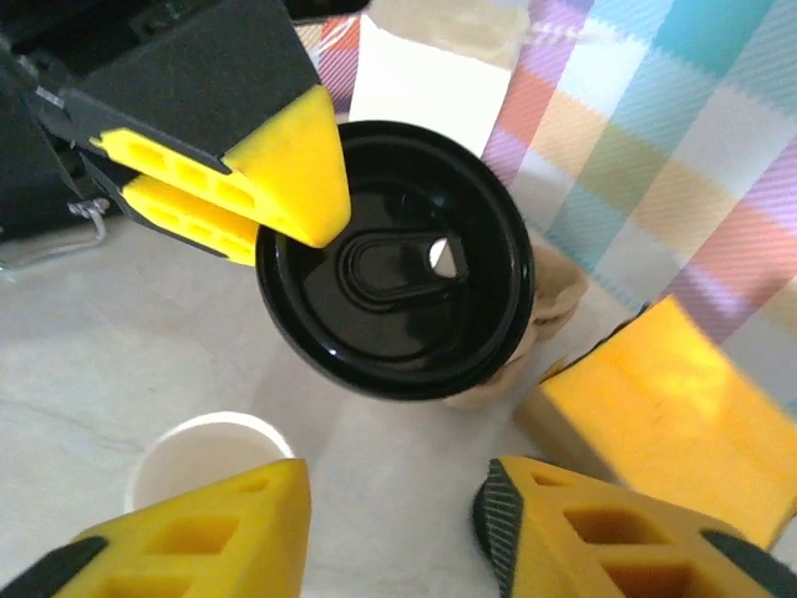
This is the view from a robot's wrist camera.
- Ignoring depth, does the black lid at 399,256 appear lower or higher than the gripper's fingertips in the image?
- higher
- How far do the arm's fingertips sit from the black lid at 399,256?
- 87 millimeters
